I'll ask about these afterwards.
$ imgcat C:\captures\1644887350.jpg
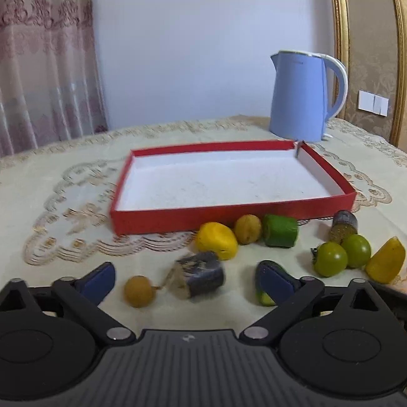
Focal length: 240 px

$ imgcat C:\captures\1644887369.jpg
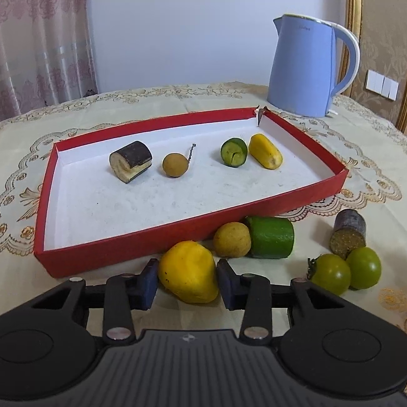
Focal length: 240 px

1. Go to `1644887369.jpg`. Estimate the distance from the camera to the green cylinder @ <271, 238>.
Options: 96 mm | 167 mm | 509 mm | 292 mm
167 mm
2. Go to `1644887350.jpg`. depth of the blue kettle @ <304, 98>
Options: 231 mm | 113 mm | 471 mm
471 mm
